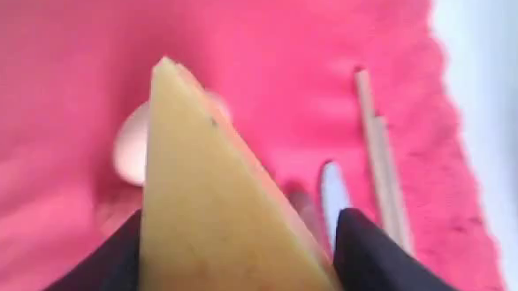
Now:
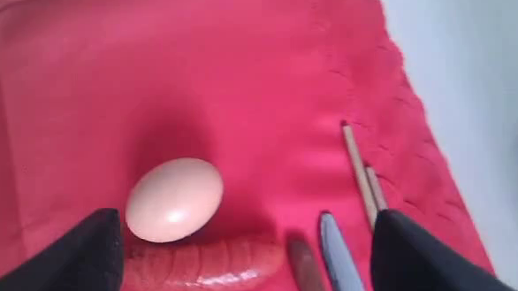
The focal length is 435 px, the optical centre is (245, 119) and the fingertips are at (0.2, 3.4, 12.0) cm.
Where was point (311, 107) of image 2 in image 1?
[326, 47]
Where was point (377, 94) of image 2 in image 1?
[398, 40]
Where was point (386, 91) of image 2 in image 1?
[409, 38]
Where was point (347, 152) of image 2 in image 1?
[358, 100]
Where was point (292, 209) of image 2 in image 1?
[295, 154]
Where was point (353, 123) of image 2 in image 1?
[369, 68]
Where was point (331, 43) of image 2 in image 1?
out of view
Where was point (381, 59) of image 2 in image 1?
[409, 4]
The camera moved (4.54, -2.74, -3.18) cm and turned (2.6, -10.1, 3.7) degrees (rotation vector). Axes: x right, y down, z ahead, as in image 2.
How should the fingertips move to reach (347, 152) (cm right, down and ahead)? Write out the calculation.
Match in image 1: (358, 100)
Lens distortion: small
Without the rotation = (358, 100) rotated by (-2.6, 10.1, -3.7) degrees = (444, 109)
Parallax in x = 444 − 347 = 97 px
Pixels from centre = 444 − 245 = 199 px
Depth = (focal length × move right − pixels from centre × move ahead) ÷ parallax = (435 × 4.54 − 199 × (-3.18)) ÷ 97 = (1974.9 − (-632.82)) ÷ 97 = 2607.72 ÷ 97 = 26.9 cm
Right of the camera = (x − centre x) × depth ÷ focal length = (347 − 245) × 26.9 ÷ 435 = 6.3 cm
Down from the camera = (y − centre y) × depth ÷ focal length = (152 − 119) × 26.9 ÷ 435 = 2.0 cm
From the fingertips = (right, down, depth) − fingertips = (6.3, 2.0, 26.9) − (0.2, 3.4, 12.0) = (6.1, -1.4, 14.9) cm
Between the fingers? no
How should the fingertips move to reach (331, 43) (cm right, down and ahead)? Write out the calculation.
Match in image 1: out of view, so can't triangulate
Estimated depth ≈ 29.8 cm
Right of the camera = (x − centre x) × depth ÷ focal length = (331 − 245) × 29.8 ÷ 435 = 5.9 cm
Down from the camera = (y − centre y) × depth ÷ focal length = (43 − 119) × 29.8 ÷ 435 = -5.2 cm
From the fingertips = (right, down, depth) − fingertips = (5.9, -5.2, 29.8) − (0.2, 3.4, 12.0) = (5.7, -8.6, 17.8) cm
Between the fingers? no
